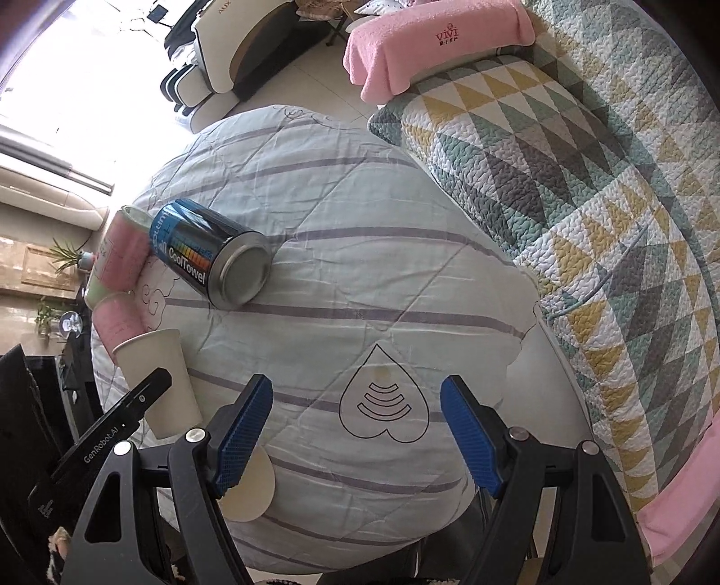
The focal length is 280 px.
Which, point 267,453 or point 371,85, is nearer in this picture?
point 267,453

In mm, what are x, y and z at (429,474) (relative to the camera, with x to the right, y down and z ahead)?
(54, 120, 171)

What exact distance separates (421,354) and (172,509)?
0.384 m

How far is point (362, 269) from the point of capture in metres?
0.198

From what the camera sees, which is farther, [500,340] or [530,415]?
[530,415]

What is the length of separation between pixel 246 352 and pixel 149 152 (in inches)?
95.31

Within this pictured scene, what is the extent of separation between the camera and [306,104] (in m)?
1.118

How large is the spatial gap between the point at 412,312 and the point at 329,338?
0.062m

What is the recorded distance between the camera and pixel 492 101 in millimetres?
501

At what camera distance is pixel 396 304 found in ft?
0.620

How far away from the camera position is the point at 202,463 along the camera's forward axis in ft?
0.209

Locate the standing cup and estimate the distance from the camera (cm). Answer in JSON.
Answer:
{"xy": [175, 395], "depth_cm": 19.4}

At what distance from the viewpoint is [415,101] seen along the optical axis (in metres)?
0.554

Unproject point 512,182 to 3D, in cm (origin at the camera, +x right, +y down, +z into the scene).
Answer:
(34.7, -27.8, 49.3)

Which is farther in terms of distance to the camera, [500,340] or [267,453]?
[267,453]

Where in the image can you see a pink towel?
[433,46]

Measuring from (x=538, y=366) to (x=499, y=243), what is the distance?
47.4cm

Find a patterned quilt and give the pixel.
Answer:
(584, 202)

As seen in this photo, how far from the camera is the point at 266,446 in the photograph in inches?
8.17

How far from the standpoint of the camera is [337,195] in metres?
0.209
